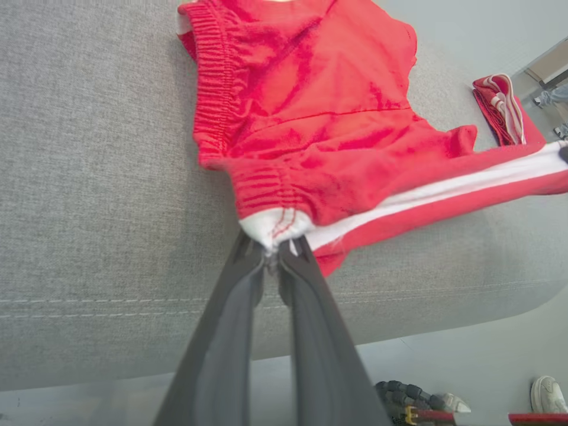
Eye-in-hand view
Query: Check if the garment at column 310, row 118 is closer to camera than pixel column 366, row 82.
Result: Yes.
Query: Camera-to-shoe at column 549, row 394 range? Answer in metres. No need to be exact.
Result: ~0.77 m.
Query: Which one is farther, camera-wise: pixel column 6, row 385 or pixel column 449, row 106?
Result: Pixel column 449, row 106.
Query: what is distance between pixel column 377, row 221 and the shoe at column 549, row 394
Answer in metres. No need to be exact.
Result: ~1.02 m.
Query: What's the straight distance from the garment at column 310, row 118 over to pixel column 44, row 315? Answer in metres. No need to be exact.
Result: ~0.19 m.
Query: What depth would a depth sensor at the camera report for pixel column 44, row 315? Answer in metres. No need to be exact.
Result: ~0.12 m.
